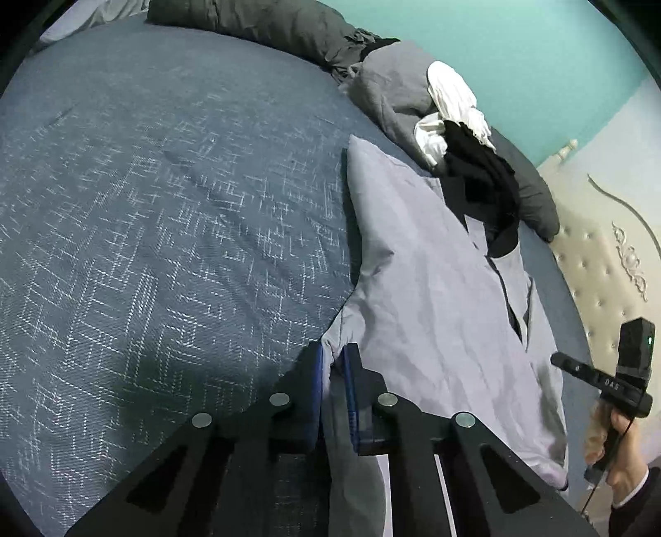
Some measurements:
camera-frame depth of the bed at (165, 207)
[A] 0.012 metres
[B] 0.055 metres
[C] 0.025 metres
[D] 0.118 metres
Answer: [D]
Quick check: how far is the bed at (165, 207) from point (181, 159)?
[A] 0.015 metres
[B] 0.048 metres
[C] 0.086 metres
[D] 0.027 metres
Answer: [B]
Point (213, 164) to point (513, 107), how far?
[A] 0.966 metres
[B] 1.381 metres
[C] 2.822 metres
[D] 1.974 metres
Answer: [B]
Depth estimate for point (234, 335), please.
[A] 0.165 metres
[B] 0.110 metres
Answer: [B]
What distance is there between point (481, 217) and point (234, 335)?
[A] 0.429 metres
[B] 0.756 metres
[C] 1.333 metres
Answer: [A]
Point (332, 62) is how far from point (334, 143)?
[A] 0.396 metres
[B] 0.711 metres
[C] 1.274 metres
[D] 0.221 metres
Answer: [A]
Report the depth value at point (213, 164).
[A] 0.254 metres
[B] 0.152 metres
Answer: [B]
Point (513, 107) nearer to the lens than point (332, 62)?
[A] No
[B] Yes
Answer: [A]
